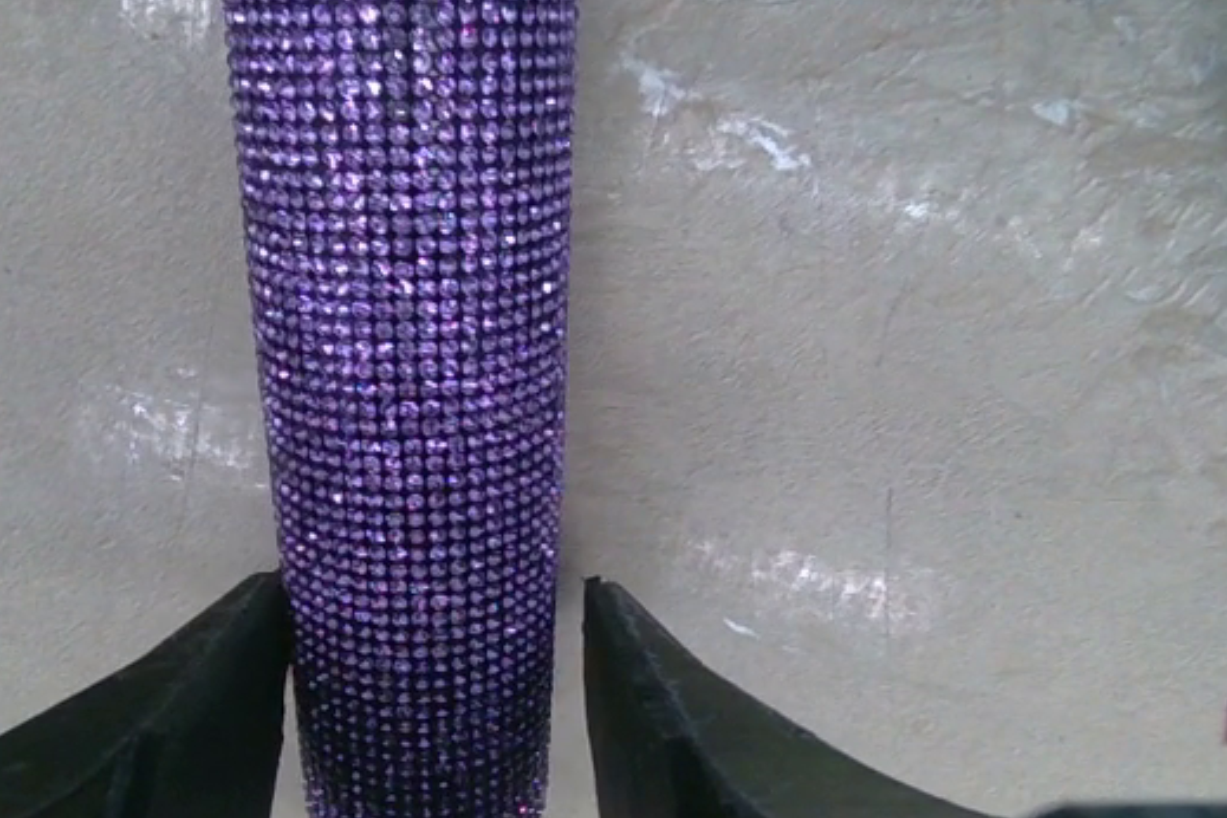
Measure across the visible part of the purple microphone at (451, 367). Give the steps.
Real size ≈ 3.6 cm
Edges: (261, 367), (566, 367)
Apparent size = 566 - 261 = 305 px
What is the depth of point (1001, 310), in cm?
14.6
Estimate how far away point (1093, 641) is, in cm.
16.3
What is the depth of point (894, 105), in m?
0.137
